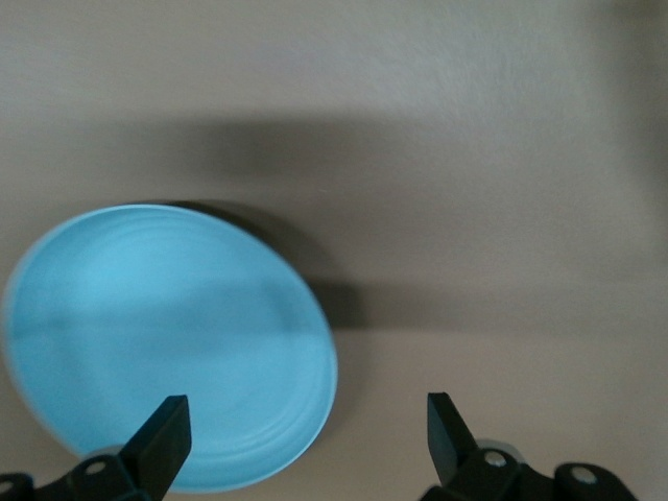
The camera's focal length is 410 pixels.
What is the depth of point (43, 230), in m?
0.241
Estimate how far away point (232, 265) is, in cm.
24.0
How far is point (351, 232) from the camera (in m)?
0.231
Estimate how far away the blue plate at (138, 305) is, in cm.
24.8
